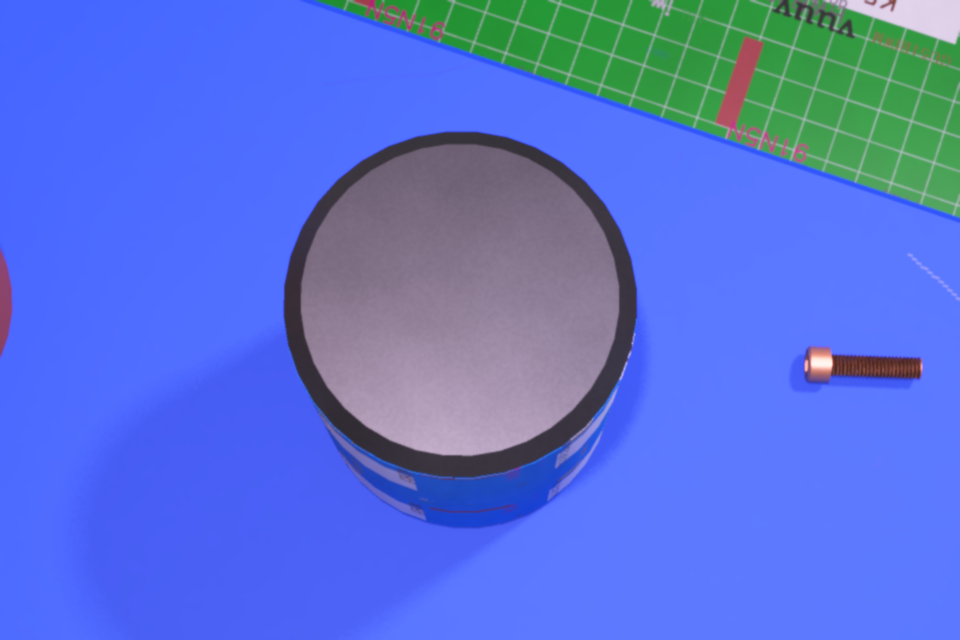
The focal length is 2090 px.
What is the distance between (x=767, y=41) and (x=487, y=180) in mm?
939

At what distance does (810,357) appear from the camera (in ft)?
1.74

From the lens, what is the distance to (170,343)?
54.2cm

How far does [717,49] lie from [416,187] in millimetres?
934

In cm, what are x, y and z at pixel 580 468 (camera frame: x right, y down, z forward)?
(2.5, 3.7, 52.0)

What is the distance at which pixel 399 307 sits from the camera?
0.43m

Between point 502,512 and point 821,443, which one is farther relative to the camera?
point 821,443

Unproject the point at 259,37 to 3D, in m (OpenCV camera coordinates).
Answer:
(-0.059, -0.076, 0.559)

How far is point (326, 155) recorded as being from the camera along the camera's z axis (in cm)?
55.2

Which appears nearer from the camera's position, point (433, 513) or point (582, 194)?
point (582, 194)

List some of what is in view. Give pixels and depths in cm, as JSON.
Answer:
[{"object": "bolt", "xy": [857, 365], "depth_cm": 53.3}]

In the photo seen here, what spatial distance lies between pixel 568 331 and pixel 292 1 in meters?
0.17

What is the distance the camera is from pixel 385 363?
429mm

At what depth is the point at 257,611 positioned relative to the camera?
0.53m

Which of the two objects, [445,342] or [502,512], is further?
[502,512]

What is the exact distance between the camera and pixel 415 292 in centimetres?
43.2

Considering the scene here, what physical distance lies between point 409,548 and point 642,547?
59mm

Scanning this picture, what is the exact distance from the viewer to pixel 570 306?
16.97 inches
